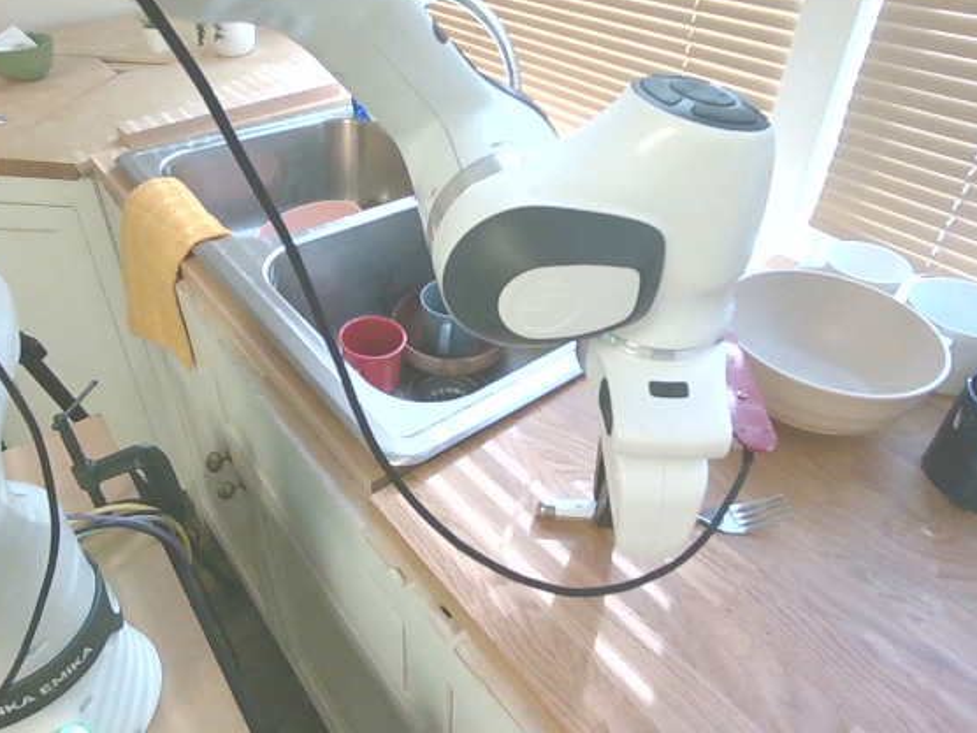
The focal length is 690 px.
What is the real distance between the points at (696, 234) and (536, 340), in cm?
9.3
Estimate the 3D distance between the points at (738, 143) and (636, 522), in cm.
21.2
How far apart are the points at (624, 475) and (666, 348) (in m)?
0.07
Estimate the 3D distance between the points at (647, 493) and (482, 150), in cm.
20.8
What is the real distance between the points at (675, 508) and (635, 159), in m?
0.20
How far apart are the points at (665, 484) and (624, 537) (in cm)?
4.4
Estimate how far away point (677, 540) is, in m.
0.40
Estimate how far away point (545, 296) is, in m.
0.33
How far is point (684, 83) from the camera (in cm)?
34.3
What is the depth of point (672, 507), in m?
0.39
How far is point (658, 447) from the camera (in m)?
0.37
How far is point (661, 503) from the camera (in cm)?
38.4
